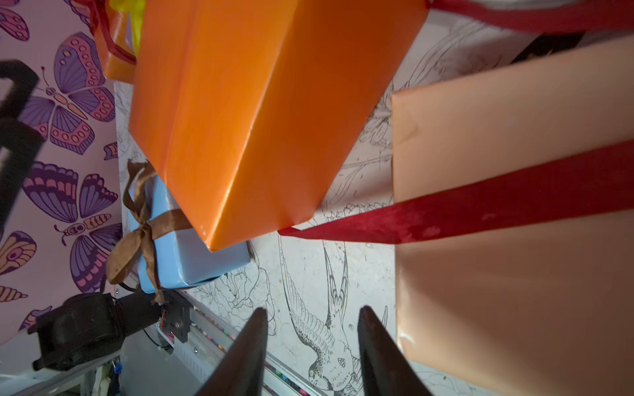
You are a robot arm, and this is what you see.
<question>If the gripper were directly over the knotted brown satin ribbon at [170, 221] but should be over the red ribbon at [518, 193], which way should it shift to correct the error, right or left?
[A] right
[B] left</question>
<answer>A</answer>
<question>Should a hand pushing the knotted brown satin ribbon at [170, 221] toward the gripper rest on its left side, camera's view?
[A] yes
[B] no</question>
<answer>A</answer>
